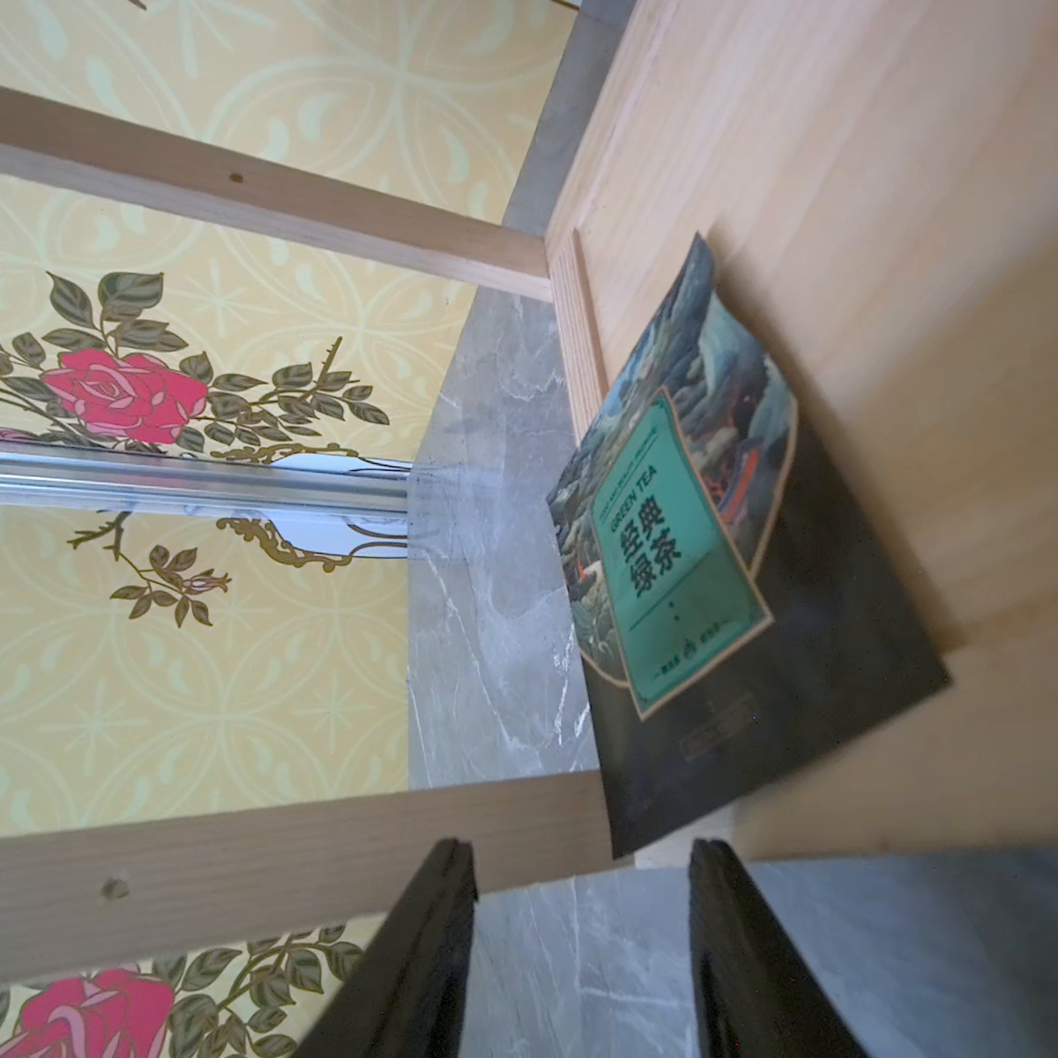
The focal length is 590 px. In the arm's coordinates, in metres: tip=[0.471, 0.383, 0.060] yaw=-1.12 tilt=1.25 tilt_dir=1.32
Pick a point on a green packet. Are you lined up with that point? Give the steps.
Green packet: at (748, 629)
Going straight down, the gripper lands at: (820, 836)
Offset right in the picture ≈ 0.016 m (measured parallel to the ground, though from here the point appears left of the landing spot)
Offset up in the picture ≈ 0.036 m
Picture right, in the arm's axes = (cos(yaw), sin(yaw)) = (cos(-1.12), sin(-1.12)) = (0.436, -0.900)
Picture up, in the arm's axes = (-sin(yaw), cos(yaw)) = (0.900, 0.436)
Move = offset right * picture right + offset up * picture up = 0.016 * (0.436, -0.900) + 0.036 * (0.900, 0.436) = (0.039, 0.001) m
Target = tip + move = (0.471, 0.383) + (0.039, 0.001) = (0.510, 0.384) m
Length of the move = sqrt(0.039^2 + 0.001^2) = 0.039 m
Lined up (within 0.02 m)? 0.039 >= 0.02, so no
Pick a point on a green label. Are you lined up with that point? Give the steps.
Green label: at (689, 607)
Going straight down, the gripper lands at: (820, 836)
Offset right in the picture ≈ 0.004 m
Offset up in the picture ≈ 0.039 m
Picture right, in the arm's axes = (cos(yaw), sin(yaw)) = (cos(-1.12), sin(-1.12)) = (0.436, -0.900)
Picture up, in the arm's axes = (-sin(yaw), cos(yaw)) = (0.900, 0.436)
Move = offset right * picture right + offset up * picture up = 0.004 * (0.436, -0.900) + 0.039 * (0.900, 0.436) = (0.037, 0.013) m
Target = tip + move = (0.471, 0.383) + (0.037, 0.013) = (0.508, 0.396) m
Length of the move = sqrt(0.037^2 + 0.013^2) = 0.039 m
Lined up (within 0.02 m)? 0.039 >= 0.02, so no
